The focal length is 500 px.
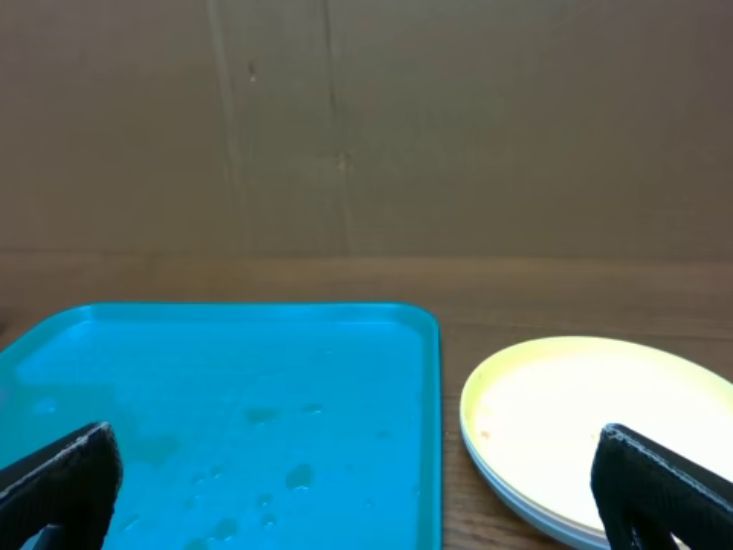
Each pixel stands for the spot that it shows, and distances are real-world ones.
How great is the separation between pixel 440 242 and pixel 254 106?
0.934ft

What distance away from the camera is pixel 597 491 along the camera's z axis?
9.6 cm

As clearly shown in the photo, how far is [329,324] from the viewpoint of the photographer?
1.628ft

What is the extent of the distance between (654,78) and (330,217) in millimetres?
387

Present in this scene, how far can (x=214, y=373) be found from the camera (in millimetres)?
435

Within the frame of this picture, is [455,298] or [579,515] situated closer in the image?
[579,515]

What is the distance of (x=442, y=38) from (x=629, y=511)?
0.536m

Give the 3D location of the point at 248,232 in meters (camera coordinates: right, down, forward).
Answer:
(-0.162, -0.058, 0.676)

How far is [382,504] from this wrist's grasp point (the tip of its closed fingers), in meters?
0.231

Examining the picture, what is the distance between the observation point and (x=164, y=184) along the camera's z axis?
67.0cm

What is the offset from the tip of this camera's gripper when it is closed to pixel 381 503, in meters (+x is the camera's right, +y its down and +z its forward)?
(0.011, 0.104, 0.206)

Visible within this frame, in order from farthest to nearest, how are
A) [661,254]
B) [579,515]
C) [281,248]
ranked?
[281,248], [661,254], [579,515]

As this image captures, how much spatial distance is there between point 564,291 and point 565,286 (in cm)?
1.3

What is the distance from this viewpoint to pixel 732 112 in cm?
50.6

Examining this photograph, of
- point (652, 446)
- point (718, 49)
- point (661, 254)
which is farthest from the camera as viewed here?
point (661, 254)

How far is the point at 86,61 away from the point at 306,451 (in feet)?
1.892

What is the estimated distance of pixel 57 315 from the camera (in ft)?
1.707

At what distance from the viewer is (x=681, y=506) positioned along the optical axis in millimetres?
72

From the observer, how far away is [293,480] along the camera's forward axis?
1.053 ft

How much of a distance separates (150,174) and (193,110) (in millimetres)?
115

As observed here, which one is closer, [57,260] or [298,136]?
[298,136]

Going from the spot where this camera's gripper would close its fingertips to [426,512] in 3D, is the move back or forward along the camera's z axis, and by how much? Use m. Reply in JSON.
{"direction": "forward", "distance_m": 0.197}

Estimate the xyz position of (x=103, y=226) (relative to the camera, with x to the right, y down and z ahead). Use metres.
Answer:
(-0.389, -0.071, 0.719)

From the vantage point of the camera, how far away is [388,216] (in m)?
0.627

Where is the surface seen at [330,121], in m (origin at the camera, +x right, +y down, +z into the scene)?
(-0.043, -0.184, 0.592)

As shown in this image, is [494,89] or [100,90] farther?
[100,90]

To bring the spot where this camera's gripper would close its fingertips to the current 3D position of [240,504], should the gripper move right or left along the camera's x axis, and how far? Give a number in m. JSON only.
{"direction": "left", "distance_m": 0.076}
